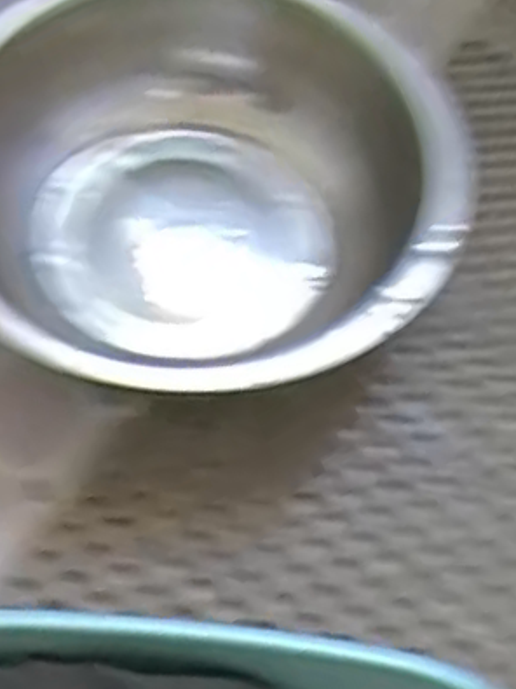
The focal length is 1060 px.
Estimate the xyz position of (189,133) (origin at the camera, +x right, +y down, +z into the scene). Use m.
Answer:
(-0.049, -0.149, 0.745)

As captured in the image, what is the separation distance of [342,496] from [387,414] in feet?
0.215

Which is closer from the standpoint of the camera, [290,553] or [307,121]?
[290,553]

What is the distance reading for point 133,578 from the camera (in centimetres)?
60.9

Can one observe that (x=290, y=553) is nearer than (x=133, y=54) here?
Yes

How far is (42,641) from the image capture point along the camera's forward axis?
46.7 cm

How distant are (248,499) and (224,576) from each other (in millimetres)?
48

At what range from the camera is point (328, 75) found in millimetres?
684

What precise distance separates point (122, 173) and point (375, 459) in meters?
0.268

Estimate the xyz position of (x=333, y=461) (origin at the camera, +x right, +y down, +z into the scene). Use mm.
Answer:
(46, 72, 655)

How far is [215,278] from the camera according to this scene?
2.357 ft

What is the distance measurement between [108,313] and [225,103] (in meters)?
0.170

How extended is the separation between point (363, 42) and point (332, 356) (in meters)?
0.222

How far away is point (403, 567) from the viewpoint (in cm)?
63.0

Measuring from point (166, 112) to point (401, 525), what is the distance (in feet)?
1.061

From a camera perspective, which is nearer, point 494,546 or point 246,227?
point 494,546

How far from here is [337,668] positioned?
485mm

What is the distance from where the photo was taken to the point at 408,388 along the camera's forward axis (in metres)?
0.689

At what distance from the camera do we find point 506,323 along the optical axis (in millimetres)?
721

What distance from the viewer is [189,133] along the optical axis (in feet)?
2.445

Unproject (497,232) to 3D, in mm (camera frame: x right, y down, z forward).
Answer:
(167, -78, 755)
